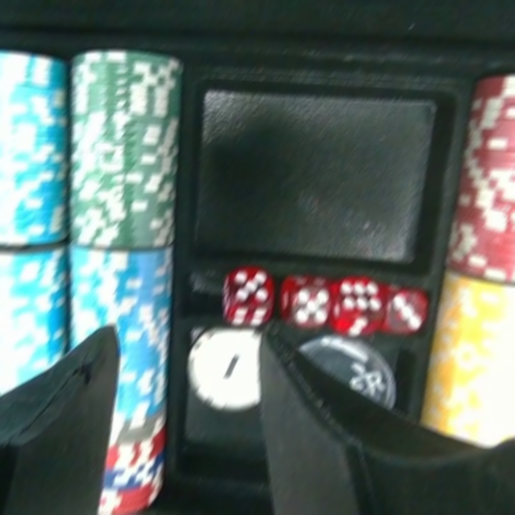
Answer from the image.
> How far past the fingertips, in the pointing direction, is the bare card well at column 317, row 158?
It's 3.6 inches.
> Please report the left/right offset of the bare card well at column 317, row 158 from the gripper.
My estimate is 2.1 inches right.
